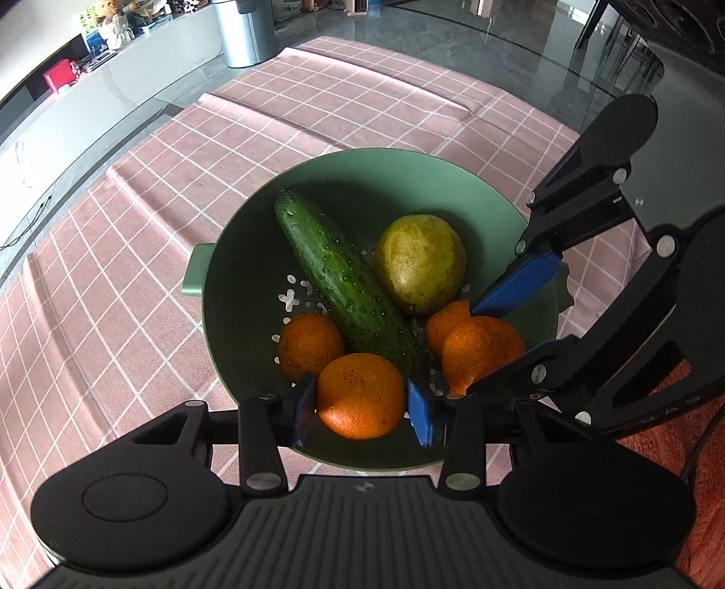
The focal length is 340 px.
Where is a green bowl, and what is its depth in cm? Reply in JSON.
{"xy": [363, 189], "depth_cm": 23.5}
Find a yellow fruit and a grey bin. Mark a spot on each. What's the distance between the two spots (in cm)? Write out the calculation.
Yellow fruit: pixel (419, 264), depth ≈ 20.3 cm
Grey bin: pixel (245, 23), depth ≈ 97.6 cm
Difference in the image plane ≈ 125.0 cm
Depth difference = 97.6 - 20.3 = 77.3 cm
Total distance = √(difference in the image plane² + depth difference²) = √(125.0² + 77.3²) = 147.0 cm
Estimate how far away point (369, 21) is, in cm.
143.0
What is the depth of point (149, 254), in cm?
27.4
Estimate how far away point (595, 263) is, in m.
0.27
